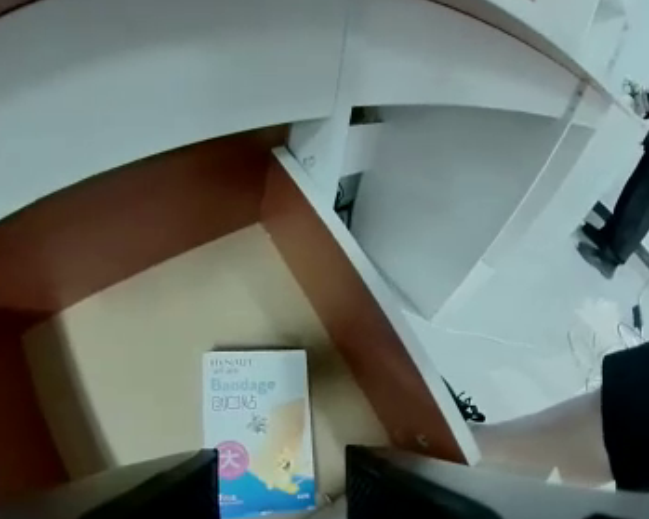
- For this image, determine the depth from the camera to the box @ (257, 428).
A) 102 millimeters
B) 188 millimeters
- B) 188 millimeters
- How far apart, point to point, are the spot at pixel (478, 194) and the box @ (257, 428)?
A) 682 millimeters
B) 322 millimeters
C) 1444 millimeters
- A) 682 millimeters
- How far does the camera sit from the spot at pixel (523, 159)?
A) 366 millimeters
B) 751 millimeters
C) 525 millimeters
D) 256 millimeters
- C) 525 millimeters
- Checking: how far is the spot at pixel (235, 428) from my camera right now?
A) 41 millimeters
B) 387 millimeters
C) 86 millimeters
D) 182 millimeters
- D) 182 millimeters
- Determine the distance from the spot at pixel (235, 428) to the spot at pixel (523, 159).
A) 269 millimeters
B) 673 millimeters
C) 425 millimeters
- B) 673 millimeters
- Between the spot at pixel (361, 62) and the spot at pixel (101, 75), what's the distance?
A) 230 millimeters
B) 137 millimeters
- B) 137 millimeters
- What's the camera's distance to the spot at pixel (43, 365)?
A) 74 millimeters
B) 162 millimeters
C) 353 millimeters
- B) 162 millimeters
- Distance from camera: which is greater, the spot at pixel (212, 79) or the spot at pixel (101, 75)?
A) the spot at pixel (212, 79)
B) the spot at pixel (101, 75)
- A) the spot at pixel (212, 79)
